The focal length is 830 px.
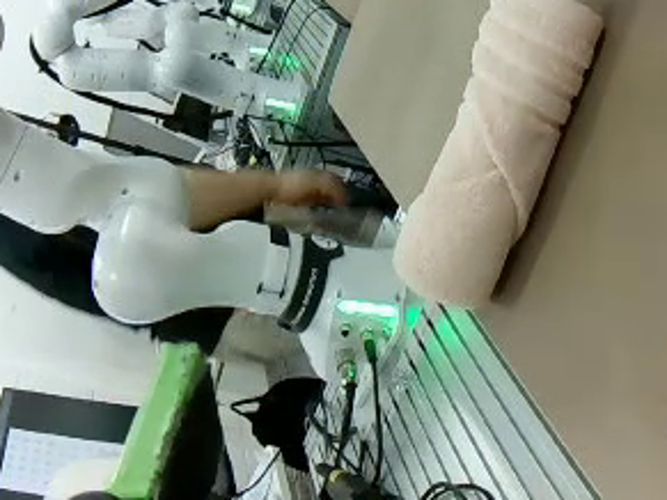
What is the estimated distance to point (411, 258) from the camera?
0.546 metres

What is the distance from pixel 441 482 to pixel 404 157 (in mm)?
344

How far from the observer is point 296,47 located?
2.427 m

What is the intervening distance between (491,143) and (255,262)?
564mm

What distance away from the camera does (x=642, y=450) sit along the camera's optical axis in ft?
1.247

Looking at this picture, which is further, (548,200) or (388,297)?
(388,297)

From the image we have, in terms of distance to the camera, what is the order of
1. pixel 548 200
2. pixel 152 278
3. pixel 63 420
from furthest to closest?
pixel 63 420 → pixel 152 278 → pixel 548 200

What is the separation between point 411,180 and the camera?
2.557 feet

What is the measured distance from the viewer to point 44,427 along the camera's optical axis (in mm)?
1325

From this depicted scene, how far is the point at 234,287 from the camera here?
1.024m

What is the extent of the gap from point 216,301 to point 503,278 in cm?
54.3

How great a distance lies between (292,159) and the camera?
204.8 centimetres

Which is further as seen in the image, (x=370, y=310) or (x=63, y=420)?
(x=63, y=420)

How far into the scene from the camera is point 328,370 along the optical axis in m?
1.130

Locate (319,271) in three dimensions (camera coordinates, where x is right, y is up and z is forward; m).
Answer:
(-0.018, -0.027, 1.037)

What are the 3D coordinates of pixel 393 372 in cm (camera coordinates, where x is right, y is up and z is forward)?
(7.4, -15.9, 106.7)

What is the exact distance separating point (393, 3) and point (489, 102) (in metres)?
0.533

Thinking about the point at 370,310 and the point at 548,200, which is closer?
the point at 548,200

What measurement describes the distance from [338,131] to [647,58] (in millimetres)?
1566

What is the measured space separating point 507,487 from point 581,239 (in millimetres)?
355

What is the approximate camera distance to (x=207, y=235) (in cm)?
101.6

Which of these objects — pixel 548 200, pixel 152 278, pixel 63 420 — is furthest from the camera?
pixel 63 420

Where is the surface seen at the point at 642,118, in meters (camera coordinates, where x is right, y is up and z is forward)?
(0.175, 0.073, 0.447)
